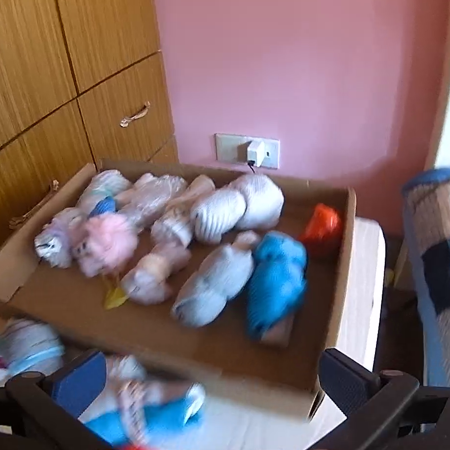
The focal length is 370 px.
**If you cropped inward from the right edge of this photo, which would be cut off first, the big blue knitted roll seen at x=276, y=286 or the pink fluffy toy seen at x=110, y=241?**
the big blue knitted roll

**To put a marker next to the pink fluffy toy seen at x=110, y=241 on the side nearest the big blue knitted roll seen at x=276, y=286, should it go on the left or right of the pink fluffy toy seen at x=110, y=241 in the photo?**
right

